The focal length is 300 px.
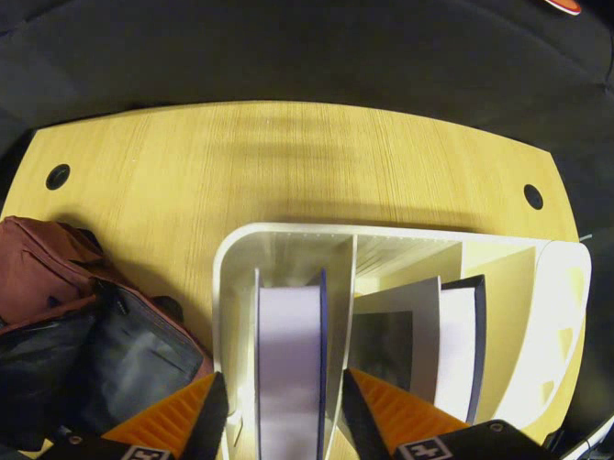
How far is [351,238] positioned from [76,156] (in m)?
0.50

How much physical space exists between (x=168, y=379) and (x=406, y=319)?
9.79 inches

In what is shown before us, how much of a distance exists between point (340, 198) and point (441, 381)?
0.31 meters

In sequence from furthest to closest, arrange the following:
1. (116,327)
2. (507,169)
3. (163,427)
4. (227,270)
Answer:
(507,169)
(116,327)
(227,270)
(163,427)

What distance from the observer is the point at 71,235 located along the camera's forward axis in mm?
275

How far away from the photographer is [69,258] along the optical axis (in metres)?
0.23

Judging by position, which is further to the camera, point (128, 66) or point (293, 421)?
point (128, 66)

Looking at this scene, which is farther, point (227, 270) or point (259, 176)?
point (259, 176)

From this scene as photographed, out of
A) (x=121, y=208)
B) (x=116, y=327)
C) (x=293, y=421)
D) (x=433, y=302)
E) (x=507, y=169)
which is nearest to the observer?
(x=293, y=421)

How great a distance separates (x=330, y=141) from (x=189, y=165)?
0.690ft

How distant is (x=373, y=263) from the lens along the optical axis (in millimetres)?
271

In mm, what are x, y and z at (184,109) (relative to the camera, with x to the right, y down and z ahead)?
(-194, -234, 426)

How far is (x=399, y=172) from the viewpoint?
0.42 metres

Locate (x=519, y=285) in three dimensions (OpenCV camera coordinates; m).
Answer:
(0.194, 0.049, 0.213)

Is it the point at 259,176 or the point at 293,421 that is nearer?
the point at 293,421

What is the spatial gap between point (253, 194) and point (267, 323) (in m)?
0.28

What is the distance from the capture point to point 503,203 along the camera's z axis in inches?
17.23

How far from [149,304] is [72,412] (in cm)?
21.3

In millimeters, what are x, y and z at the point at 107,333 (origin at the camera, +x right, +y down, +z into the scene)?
(-214, 124, 249)

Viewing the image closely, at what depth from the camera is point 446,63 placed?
27.6cm

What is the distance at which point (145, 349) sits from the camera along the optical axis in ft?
0.83

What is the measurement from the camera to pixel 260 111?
0.43 m

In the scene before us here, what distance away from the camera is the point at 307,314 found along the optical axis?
12.9 centimetres
